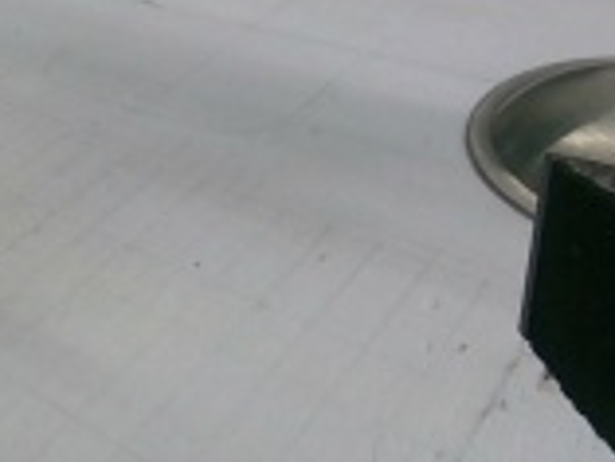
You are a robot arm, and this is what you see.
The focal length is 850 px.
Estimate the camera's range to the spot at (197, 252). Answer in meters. 0.311 m.
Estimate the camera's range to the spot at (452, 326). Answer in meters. 0.284 m.
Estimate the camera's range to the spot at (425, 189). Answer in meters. 0.342 m.
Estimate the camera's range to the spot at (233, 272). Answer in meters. 0.302 m.
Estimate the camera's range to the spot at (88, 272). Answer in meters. 0.302 m.
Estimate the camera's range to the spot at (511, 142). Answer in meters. 0.359 m.
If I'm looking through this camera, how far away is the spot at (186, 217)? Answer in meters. That's 0.327 m.
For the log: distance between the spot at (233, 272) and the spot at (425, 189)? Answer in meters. Best guess: 0.086 m.
